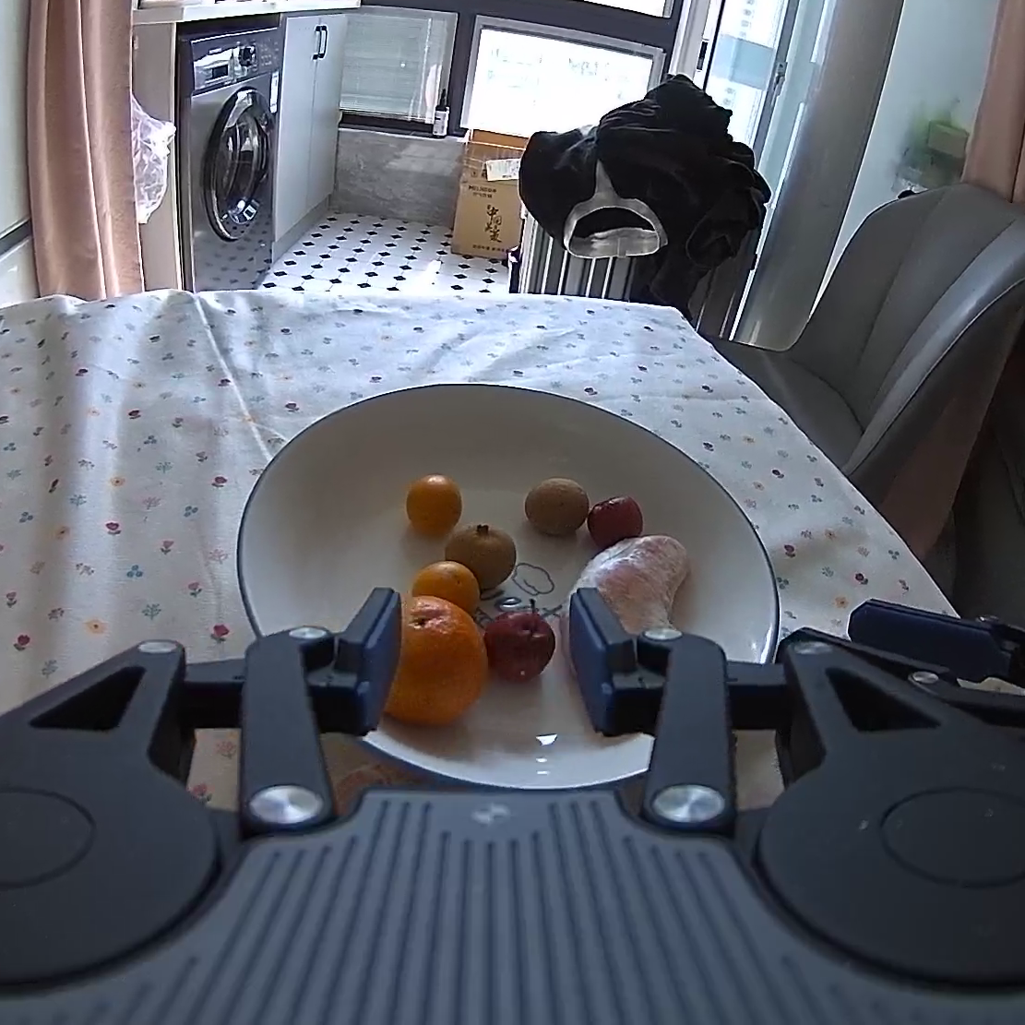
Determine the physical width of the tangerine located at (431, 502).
~24 millimeters

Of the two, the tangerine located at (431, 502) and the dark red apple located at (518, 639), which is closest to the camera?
the dark red apple

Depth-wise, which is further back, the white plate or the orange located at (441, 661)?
the white plate

